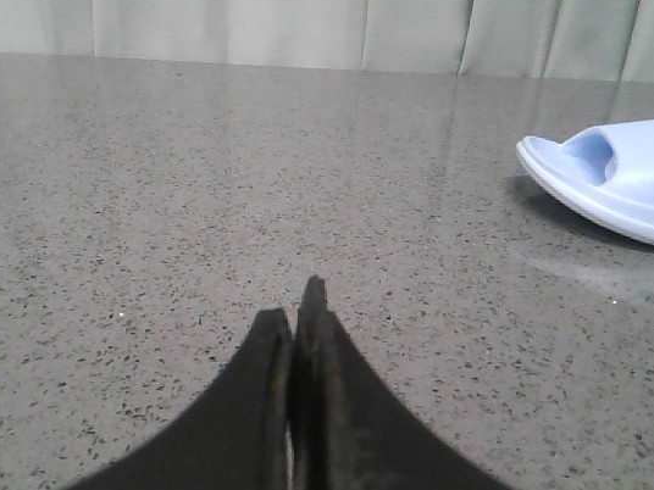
which one closer to camera, the spot at pixel (264,460) or the spot at pixel (176,211)? Answer: spot at pixel (264,460)
Kindly provide the distance between the spot at pixel (366,210) and the spot at pixel (631,171). I need it in cm. Digits only. Answer: 14.5
Given the spot at pixel (105,465) and the spot at pixel (162,185), return the one farther from the camera. Answer: spot at pixel (162,185)
